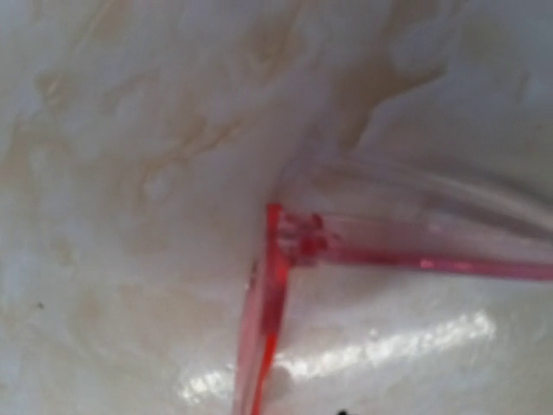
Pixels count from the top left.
Distance of the spot at 426,118 relative to the spot at 116,22? [cm] Use a full sentence.
Answer:
Measured in 3D, the distance from the spot at 116,22 to the spot at 426,118 is 7.7 cm.
the depth at the spot at 116,22? [cm] Use a full sentence.
Answer:
Looking through the camera, the spot at 116,22 is about 10.0 cm away.
what depth is the spot at 427,94 at
[cm] Use a full sentence.
Answer:
The range from the camera to the spot at 427,94 is 9.3 cm.
is the camera less than 20 cm away from the spot at 426,118
(yes/no)
Answer:
yes
What is the Euclidean distance between the spot at 488,181 and the spot at 45,61? [cm] Use a full sentence.
Answer:
Between the spot at 488,181 and the spot at 45,61, the distance is 11.6 cm.
